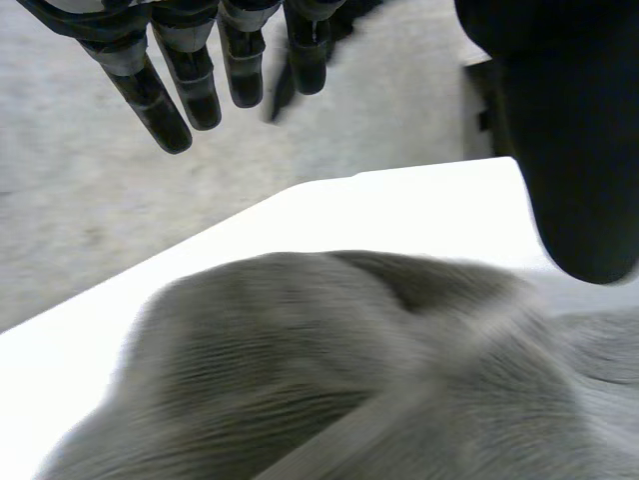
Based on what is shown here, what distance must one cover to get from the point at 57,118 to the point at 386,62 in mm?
860

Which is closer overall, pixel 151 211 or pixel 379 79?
pixel 151 211

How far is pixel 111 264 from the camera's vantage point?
0.616 metres

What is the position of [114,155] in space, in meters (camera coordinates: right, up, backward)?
(-0.325, 0.139, -0.615)

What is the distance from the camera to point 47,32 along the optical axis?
543 millimetres

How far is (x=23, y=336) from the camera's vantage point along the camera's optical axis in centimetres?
47.5

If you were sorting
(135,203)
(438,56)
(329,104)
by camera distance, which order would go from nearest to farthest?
(135,203) < (329,104) < (438,56)

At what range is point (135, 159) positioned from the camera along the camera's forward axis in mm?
638

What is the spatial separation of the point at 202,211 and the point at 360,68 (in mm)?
603

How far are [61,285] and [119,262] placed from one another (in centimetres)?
8.6

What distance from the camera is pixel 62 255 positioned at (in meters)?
0.568

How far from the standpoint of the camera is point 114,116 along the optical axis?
2.007 feet

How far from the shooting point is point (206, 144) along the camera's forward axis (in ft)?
2.393

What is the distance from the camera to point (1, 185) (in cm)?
51.5

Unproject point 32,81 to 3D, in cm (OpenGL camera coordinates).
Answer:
(-39.6, 22.3, -53.4)

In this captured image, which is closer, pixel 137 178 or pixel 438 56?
pixel 137 178

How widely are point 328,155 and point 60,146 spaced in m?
0.568

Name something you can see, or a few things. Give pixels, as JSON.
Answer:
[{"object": "grey towel", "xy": [349, 380]}]
